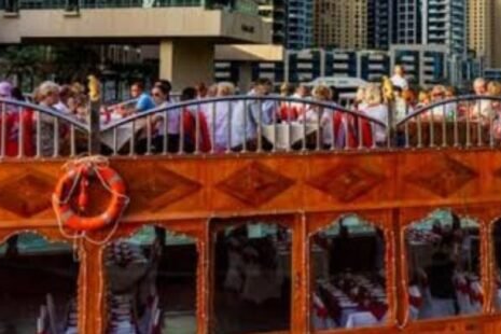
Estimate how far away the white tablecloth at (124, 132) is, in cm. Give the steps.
Endpoints: (145, 117), (114, 150)
True size: about 33.9 cm
Size in pixels = sqrt((145 - 114)^2 + (150 - 117)^2) = 45 px
Focal length: about 870 px
Distance from the camera = focal length * true size / size in pixels = 870 * 33.9 / 45 = 655.4 cm
